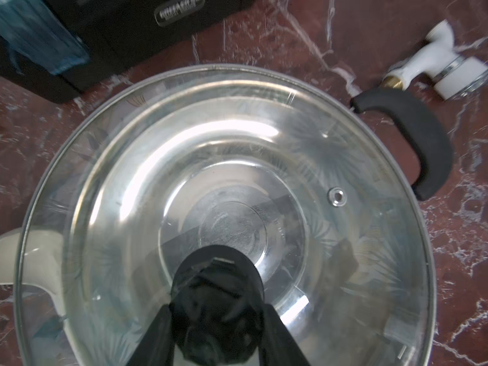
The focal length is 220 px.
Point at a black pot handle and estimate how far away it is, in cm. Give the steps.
Pixel: (419, 126)
Endpoints: (376, 87), (444, 182)
Apparent size = sqrt((444 - 376)^2 + (182 - 87)^2) = 117 px
Physical size ≈ 7.9 cm
Distance = focal length * physical size / apparent size = 220 * 7.9 / 117 = 14.9 cm
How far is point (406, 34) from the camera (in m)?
0.280
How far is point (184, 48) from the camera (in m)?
0.294
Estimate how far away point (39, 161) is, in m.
0.296
